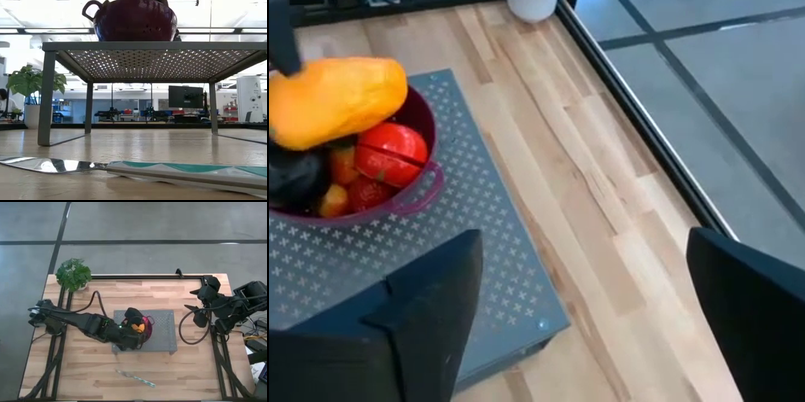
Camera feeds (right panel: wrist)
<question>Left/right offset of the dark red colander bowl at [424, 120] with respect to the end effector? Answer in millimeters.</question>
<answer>Left by 131 mm.</answer>
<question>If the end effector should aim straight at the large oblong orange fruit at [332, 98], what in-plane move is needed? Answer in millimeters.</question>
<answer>Left by 166 mm, then up by 15 mm.</answer>
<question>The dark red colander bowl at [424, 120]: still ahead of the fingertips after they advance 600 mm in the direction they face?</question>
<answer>No.</answer>
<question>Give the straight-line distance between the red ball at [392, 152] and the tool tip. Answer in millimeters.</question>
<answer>240 mm.</answer>
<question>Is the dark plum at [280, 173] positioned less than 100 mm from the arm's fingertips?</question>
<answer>No.</answer>
